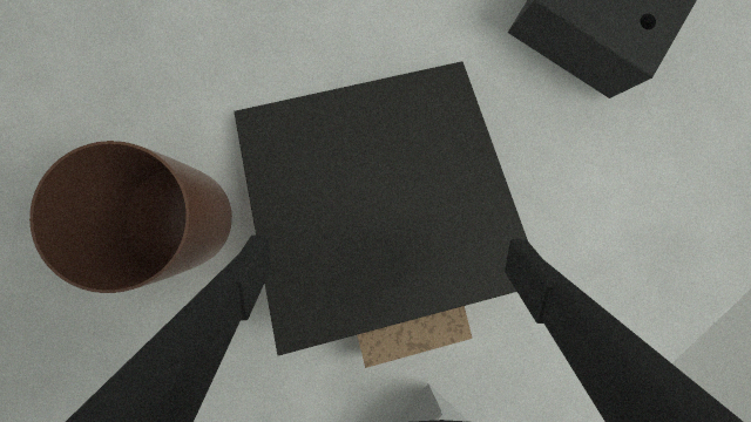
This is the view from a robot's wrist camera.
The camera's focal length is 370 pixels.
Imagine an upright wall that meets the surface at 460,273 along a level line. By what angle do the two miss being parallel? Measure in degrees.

around 77°

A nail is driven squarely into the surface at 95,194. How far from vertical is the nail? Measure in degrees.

around 88°

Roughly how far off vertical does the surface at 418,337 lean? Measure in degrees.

around 90°

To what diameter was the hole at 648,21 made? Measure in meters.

around 0.009 metres

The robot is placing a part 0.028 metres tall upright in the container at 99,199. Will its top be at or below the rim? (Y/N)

Y

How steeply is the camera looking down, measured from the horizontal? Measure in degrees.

around 86°

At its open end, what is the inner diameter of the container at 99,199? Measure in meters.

around 0.059 metres

